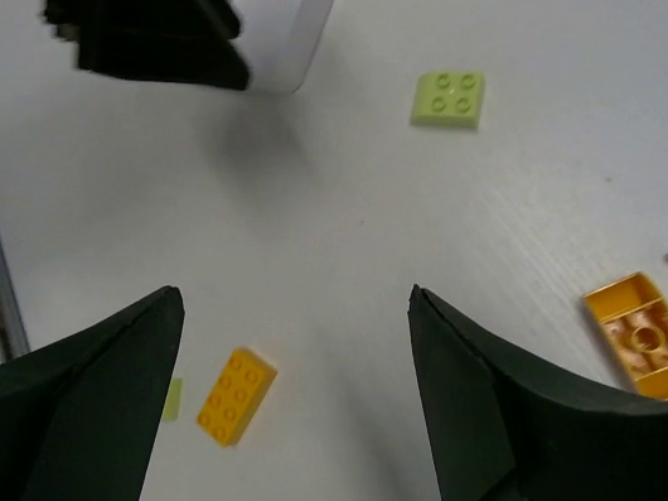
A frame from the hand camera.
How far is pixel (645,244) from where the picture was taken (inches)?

It's 11.3 in away.

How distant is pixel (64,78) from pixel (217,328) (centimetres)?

They're about 34.2 cm apart.

